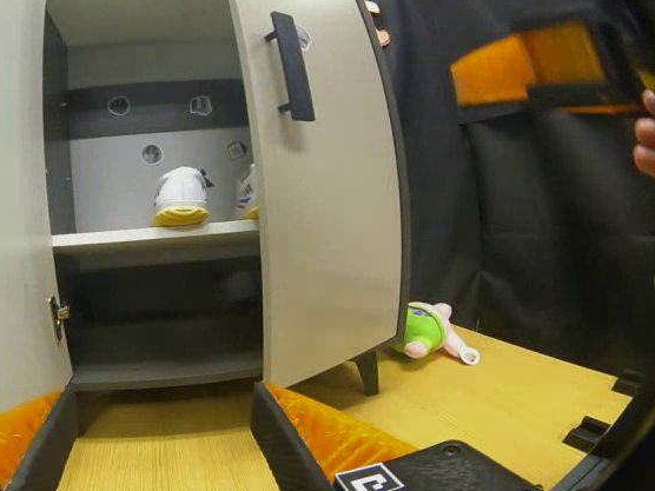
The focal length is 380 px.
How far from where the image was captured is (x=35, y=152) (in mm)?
298

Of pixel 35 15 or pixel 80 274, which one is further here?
pixel 80 274

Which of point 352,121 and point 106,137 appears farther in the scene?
point 106,137

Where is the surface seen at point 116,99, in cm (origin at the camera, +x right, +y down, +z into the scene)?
(-36.4, -31.1, 55.8)

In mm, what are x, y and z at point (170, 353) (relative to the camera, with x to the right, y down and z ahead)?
(-201, 171, 458)

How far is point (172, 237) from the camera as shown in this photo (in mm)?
393

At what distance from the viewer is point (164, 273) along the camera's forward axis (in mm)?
616

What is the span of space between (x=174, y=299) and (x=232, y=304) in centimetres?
10.9

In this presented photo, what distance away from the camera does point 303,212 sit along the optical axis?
37.3 centimetres

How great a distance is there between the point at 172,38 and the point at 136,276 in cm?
52.8

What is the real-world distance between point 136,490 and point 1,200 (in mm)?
387

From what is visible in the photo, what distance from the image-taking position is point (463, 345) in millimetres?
657

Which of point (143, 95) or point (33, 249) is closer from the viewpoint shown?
point (33, 249)

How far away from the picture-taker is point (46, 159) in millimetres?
357

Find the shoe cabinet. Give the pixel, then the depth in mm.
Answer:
[152, 154], 607 mm

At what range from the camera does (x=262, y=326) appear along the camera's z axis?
58.1 cm

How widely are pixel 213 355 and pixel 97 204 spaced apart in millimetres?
380

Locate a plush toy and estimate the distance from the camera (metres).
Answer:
(431, 331), 0.649 metres

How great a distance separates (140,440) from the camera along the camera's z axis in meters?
0.401
